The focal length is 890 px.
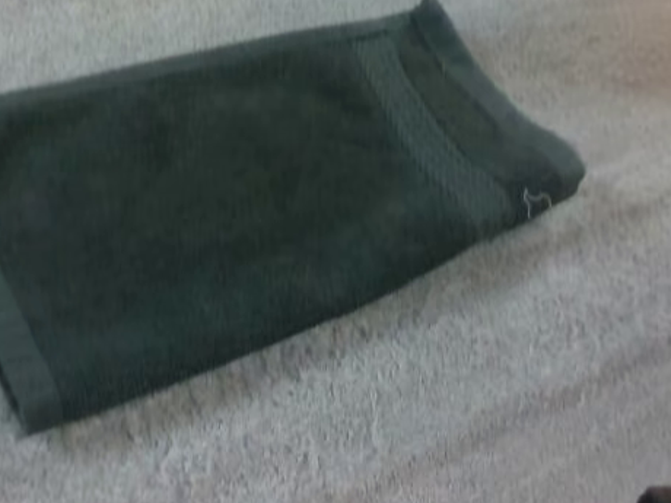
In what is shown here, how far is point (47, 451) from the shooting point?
0.915ft

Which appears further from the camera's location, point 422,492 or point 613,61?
point 613,61

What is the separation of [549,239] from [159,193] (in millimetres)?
161

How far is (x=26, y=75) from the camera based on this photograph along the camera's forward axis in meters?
0.327

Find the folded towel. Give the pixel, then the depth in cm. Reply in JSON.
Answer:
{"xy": [237, 199], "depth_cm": 32.8}

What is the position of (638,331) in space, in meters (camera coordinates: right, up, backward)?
(0.123, -0.033, -0.364)

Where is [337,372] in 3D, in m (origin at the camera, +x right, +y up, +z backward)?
(0.001, -0.043, -0.318)

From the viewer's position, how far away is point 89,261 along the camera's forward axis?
30.1cm

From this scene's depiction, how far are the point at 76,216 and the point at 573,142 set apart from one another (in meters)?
0.221

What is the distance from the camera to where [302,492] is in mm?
297

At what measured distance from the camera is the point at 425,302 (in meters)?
0.339

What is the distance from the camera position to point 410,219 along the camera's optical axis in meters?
0.348

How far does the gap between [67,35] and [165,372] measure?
0.453ft

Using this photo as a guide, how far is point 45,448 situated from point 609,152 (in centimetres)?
27.0

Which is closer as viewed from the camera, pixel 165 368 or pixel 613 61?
pixel 165 368

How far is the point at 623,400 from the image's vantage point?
1.147 ft

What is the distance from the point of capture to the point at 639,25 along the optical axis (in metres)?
0.453
